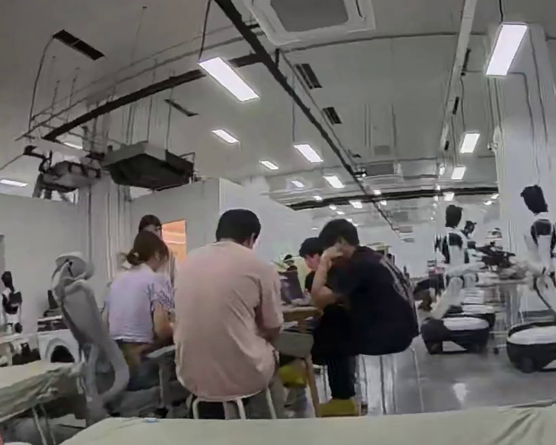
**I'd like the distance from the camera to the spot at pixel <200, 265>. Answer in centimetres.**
It's about 162.7 centimetres away.

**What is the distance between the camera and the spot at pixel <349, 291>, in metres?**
It's 1.851 metres away.

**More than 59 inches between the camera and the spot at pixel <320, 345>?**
yep

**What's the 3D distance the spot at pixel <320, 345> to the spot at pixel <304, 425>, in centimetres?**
About 107.2 centimetres apart.

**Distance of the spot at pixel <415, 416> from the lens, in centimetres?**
The depth is 86.2 centimetres.

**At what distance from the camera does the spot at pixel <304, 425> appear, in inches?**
Looks like 37.5 inches.

